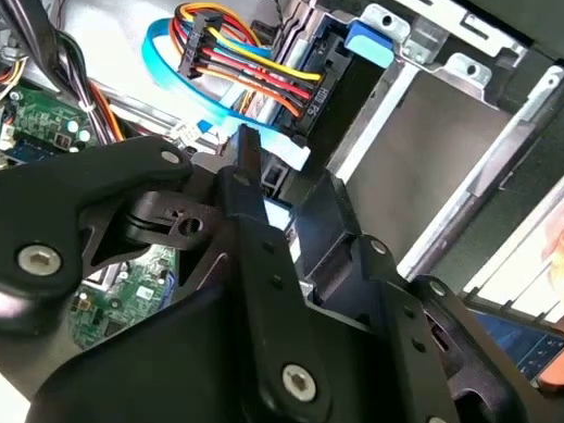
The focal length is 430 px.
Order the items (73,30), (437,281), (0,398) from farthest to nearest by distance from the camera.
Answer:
(73,30), (437,281), (0,398)

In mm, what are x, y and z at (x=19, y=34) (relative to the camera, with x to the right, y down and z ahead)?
(-125, -84, 194)

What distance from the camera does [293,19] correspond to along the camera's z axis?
214mm

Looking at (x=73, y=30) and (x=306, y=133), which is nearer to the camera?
(x=306, y=133)

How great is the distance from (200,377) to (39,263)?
0.031m

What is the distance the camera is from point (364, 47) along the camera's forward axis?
14.6 centimetres

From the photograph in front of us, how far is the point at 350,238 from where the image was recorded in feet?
0.421

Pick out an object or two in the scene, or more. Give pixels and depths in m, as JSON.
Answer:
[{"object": "disk", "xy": [349, 74], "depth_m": 0.158}]

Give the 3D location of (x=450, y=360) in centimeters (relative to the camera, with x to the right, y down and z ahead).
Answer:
(4.4, 3.9, 11.5)

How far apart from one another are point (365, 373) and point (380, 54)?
0.348 feet

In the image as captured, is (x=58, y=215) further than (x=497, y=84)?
No

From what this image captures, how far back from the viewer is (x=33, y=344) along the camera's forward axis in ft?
0.213

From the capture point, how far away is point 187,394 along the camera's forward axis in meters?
0.065

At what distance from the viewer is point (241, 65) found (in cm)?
15.2

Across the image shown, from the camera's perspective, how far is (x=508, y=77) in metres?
0.149

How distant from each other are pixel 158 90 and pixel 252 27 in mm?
83

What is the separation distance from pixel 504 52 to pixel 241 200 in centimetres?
10.5

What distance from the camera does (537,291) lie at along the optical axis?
41.6 centimetres
